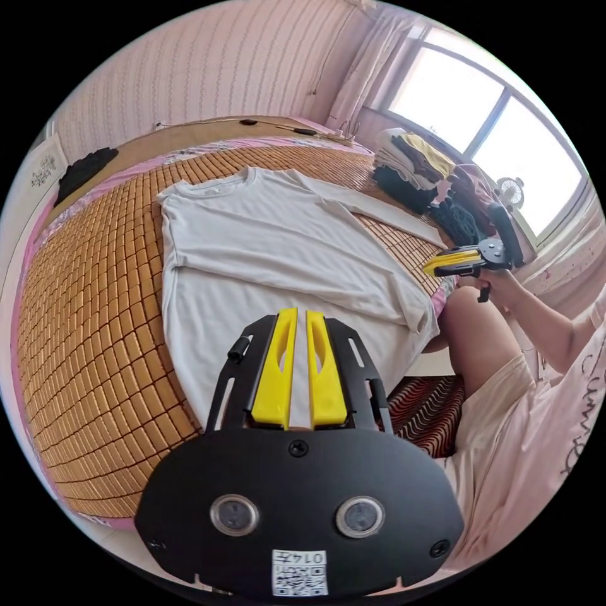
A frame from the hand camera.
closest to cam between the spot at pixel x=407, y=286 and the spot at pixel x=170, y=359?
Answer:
The spot at pixel x=170, y=359.
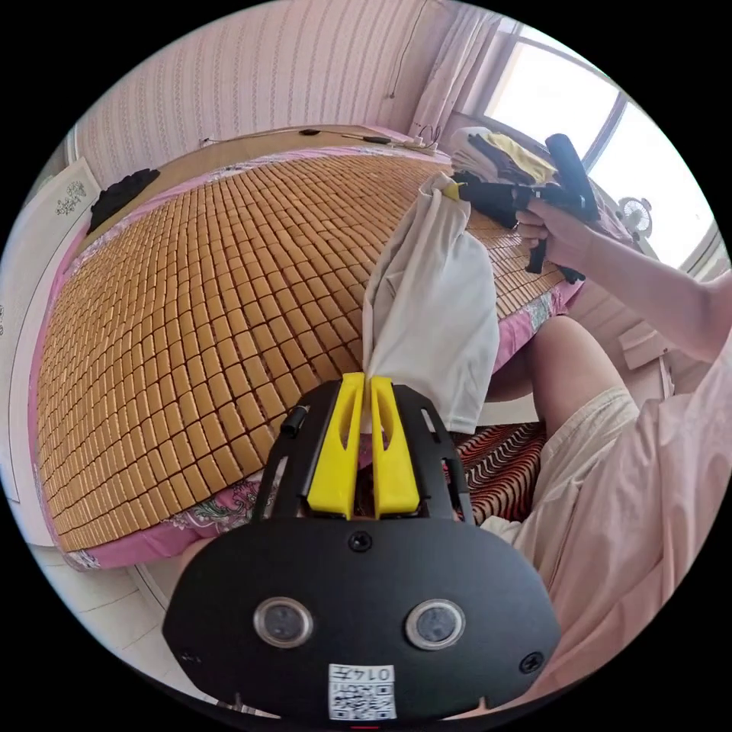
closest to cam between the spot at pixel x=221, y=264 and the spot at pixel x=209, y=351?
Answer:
The spot at pixel x=209, y=351.
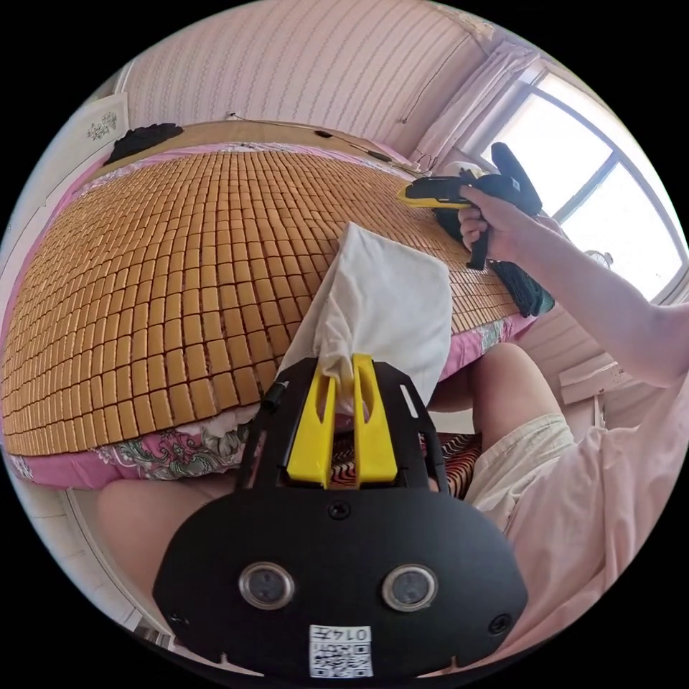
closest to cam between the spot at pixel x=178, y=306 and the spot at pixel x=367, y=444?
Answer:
The spot at pixel x=367, y=444.
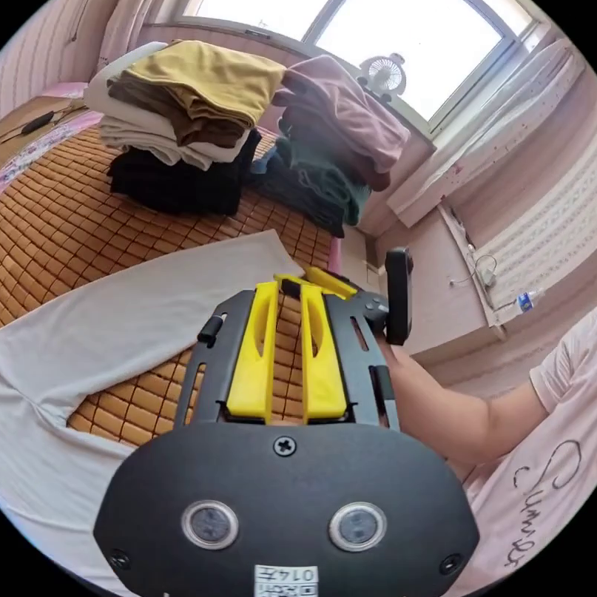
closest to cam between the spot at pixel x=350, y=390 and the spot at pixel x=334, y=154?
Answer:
The spot at pixel x=350, y=390.
